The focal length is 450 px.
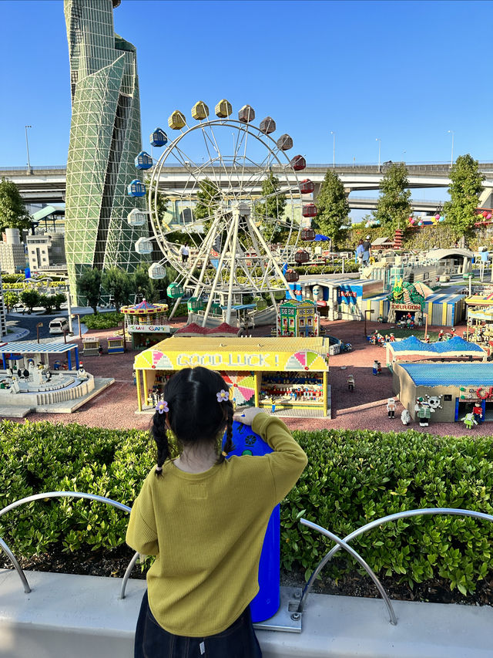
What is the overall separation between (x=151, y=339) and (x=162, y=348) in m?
10.7

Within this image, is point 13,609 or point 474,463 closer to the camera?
point 13,609

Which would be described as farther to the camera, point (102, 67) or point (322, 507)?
point (102, 67)

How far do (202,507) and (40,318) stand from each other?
39.0 metres

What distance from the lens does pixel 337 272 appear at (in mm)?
54125

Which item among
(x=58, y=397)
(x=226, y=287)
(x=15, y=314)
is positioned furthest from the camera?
(x=15, y=314)

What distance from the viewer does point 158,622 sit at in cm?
256

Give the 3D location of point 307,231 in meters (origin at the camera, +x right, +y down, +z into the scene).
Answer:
(3.78, -6.03, 27.70)

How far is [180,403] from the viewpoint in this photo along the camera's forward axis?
2.26 meters

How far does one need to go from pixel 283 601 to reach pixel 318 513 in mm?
1131

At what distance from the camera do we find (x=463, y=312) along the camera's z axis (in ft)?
102

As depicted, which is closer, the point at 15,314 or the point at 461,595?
the point at 461,595

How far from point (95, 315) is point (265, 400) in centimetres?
2339

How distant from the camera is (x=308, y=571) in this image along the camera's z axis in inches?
159

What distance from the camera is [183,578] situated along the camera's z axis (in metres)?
2.46

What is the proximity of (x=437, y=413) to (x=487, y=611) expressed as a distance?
11.9m

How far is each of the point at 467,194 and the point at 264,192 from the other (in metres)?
24.0

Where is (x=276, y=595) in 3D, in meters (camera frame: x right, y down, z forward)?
(0.22, 1.95, 3.30)

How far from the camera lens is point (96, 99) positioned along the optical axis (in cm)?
4425

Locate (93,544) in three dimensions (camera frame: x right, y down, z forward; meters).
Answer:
(-1.56, 2.20, 4.58)

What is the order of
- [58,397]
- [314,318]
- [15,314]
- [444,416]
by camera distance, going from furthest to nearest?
1. [15,314]
2. [314,318]
3. [58,397]
4. [444,416]

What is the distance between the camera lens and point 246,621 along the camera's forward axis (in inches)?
106

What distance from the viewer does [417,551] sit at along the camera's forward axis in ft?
14.1
